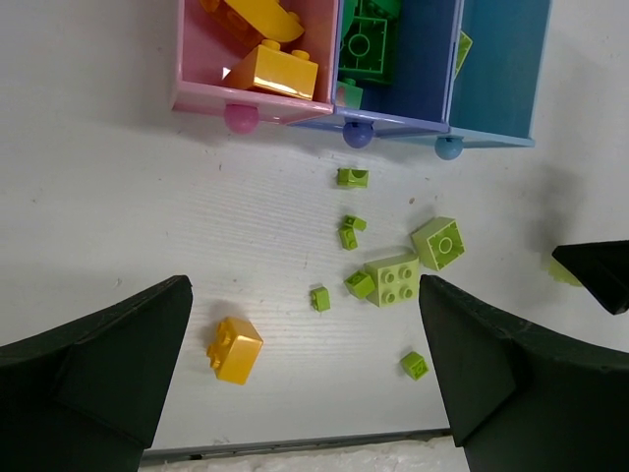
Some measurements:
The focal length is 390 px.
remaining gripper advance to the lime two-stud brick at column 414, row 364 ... 1.7 inches
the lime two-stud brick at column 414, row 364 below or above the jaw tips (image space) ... below
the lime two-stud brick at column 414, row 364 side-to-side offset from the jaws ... right by 3.5 inches
